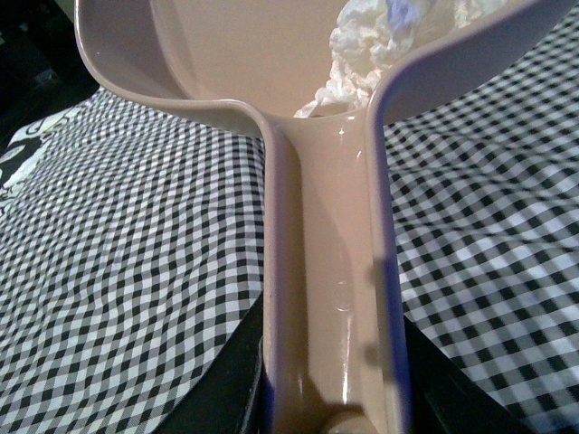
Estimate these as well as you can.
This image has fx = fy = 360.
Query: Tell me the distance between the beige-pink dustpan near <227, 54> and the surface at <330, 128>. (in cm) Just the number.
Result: 12.1
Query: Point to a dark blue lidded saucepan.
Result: dark blue lidded saucepan not found
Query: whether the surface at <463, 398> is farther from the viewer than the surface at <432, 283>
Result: no
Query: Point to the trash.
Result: <374, 43>
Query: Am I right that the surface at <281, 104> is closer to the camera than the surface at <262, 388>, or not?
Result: no
